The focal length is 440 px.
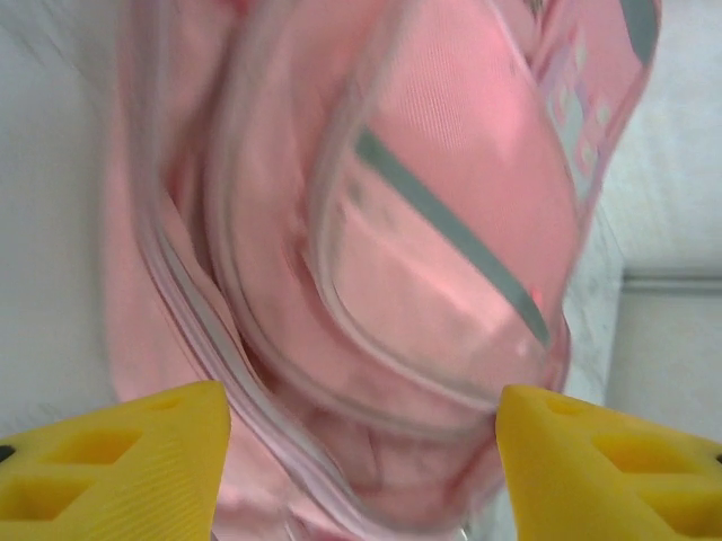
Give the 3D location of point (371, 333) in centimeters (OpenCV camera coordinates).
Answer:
(0.5, 2.5, 17.2)

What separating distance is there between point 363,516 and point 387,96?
158 mm

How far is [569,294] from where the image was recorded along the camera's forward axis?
545 millimetres

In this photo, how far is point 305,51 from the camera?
0.519ft

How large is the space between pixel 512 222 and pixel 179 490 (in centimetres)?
19.2

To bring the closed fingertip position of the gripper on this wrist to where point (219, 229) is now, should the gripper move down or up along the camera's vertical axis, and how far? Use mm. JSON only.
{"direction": "up", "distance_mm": 44}

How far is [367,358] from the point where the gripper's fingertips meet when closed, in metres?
0.082

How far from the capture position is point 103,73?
164 mm

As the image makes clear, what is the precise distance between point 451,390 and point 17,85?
19.9 centimetres

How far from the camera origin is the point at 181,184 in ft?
0.533

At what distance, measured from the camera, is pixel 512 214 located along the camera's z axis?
0.219m

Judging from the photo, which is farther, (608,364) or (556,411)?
(608,364)

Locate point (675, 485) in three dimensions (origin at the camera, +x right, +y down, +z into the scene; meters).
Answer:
(0.041, 0.028, 0.057)

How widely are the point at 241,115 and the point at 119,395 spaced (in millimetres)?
115

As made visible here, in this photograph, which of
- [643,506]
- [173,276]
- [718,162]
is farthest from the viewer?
[718,162]

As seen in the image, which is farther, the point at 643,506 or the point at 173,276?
the point at 173,276

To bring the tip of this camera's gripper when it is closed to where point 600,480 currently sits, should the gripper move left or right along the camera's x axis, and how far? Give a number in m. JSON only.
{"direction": "right", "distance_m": 0.031}

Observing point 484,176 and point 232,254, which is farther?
point 484,176

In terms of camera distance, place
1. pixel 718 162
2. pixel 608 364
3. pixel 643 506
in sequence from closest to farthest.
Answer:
pixel 643 506 → pixel 718 162 → pixel 608 364

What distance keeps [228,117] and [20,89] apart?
6.8cm

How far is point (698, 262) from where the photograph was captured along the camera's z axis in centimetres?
67.5

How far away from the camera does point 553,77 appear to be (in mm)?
240

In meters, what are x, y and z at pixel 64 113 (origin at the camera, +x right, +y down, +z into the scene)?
(-0.105, -0.055, 0.155)

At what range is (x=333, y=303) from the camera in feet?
0.538

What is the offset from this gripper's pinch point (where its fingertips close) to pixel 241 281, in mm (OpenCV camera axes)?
(-43, -25, 62)

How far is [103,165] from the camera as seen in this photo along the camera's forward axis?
0.165 m

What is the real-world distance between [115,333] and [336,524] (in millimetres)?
109
